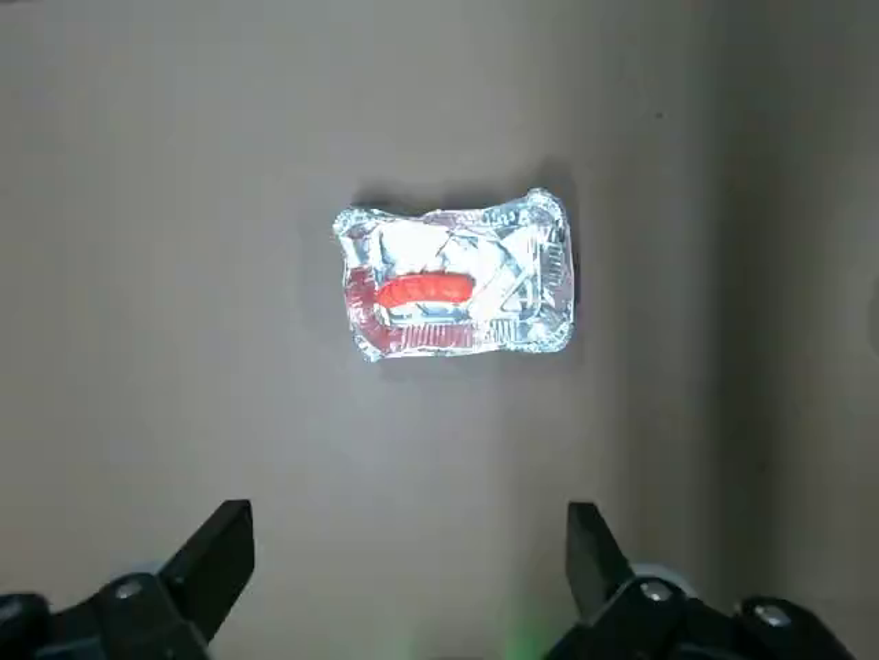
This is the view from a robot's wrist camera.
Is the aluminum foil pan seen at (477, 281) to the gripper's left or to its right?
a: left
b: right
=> b: right
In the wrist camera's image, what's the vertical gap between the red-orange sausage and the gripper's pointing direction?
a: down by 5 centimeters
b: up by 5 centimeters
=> b: up by 5 centimeters
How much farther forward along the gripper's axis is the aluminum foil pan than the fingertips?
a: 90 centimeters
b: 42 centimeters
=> b: 42 centimeters
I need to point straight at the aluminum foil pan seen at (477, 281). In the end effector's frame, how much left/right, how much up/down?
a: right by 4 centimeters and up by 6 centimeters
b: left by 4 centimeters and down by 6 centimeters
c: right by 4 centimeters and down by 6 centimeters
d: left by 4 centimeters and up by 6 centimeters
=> a: right by 4 centimeters and up by 6 centimeters
